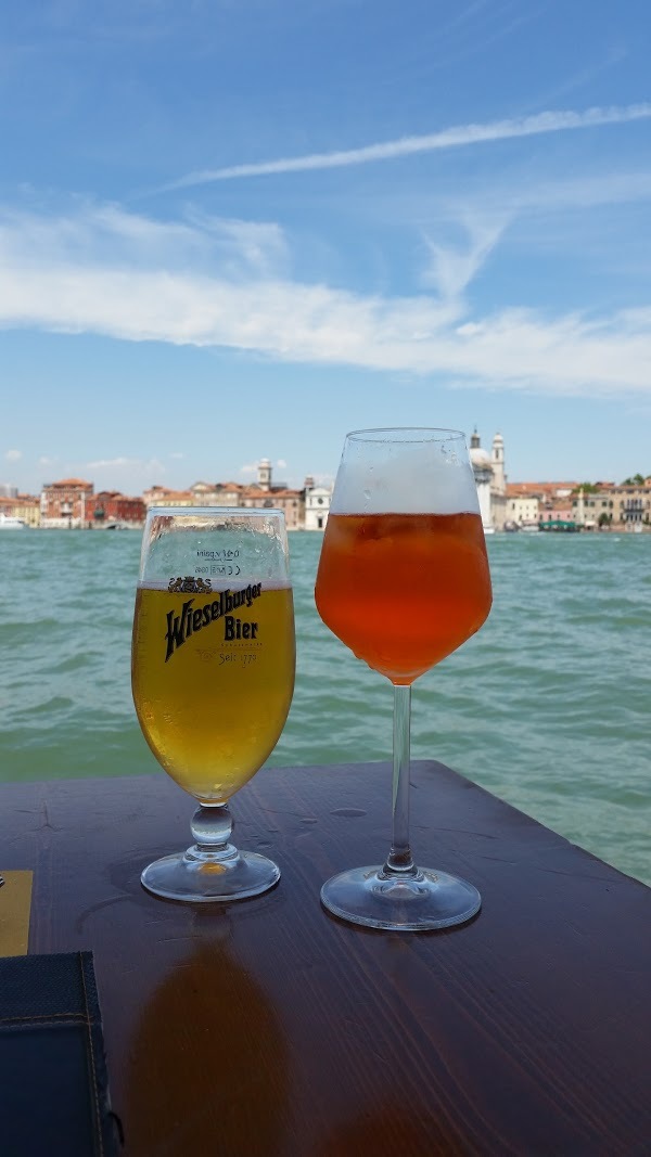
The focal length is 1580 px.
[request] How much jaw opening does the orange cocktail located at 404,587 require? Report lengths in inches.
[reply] 3.2
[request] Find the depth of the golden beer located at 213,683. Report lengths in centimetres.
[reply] 72.5
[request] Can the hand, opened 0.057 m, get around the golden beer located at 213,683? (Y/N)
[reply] N
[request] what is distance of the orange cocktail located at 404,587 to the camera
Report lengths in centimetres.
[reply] 73.6
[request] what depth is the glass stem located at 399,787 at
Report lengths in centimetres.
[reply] 71.8
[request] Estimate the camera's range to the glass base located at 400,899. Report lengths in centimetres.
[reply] 70.2
